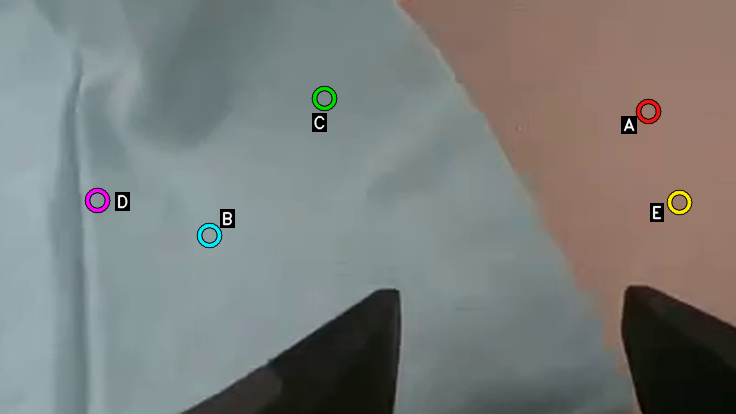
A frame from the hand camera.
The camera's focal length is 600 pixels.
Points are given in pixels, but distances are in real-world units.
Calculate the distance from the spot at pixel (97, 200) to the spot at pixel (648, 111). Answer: roughly 16.0 cm
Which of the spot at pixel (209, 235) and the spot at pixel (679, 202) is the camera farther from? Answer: the spot at pixel (209, 235)
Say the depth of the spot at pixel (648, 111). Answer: roughly 15.9 cm
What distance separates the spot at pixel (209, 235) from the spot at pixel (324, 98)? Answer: roughly 5.0 cm
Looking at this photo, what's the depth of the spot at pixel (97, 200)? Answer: roughly 18.5 cm
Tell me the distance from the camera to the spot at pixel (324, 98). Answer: roughly 17.7 cm
